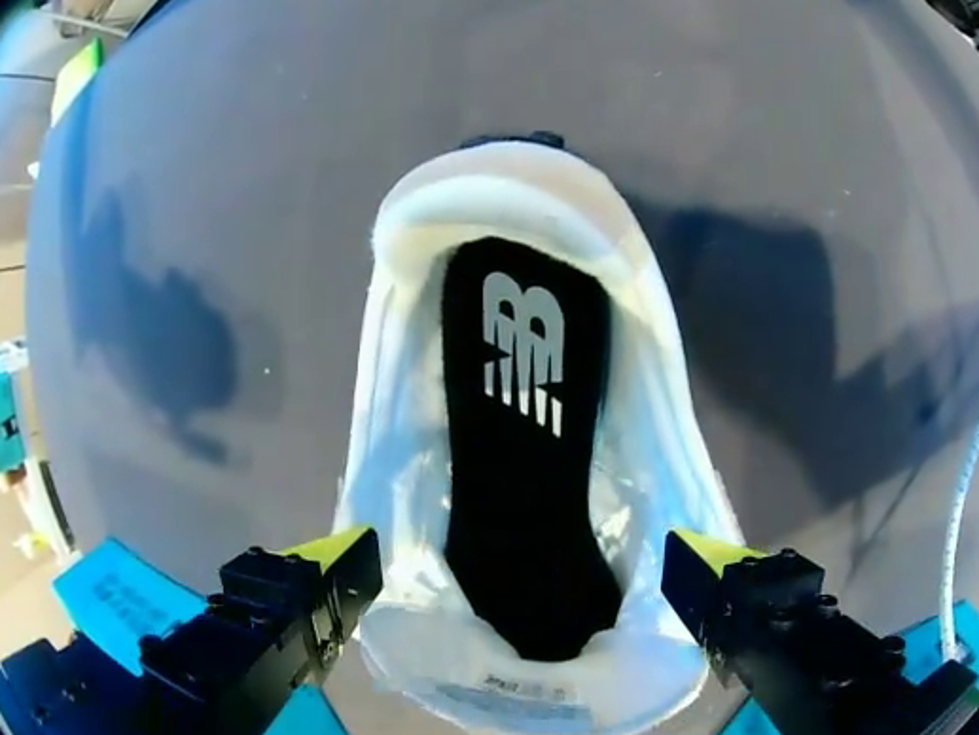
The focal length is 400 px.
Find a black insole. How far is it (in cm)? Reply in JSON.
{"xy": [523, 468], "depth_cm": 15.1}
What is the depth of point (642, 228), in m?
0.166
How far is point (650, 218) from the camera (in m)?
0.164
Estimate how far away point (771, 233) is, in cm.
15.9
